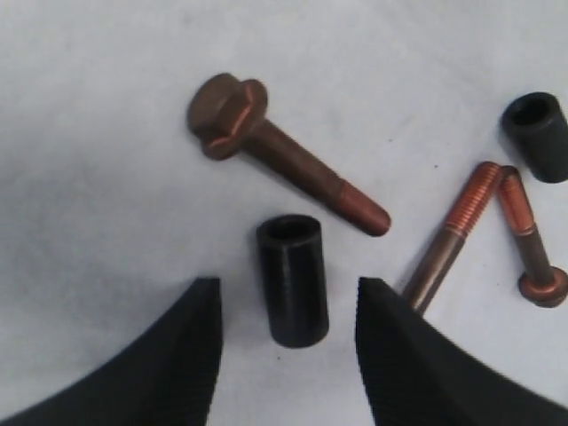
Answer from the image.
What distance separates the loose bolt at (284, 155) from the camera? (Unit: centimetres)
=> 10.4 cm
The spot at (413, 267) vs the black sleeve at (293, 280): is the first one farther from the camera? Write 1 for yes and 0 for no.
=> 1
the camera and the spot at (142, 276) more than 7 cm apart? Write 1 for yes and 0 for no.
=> 1
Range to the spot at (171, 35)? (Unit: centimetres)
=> 9.6 cm
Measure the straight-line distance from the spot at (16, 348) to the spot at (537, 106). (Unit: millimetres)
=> 163 mm
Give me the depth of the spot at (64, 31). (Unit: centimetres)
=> 8.7 cm
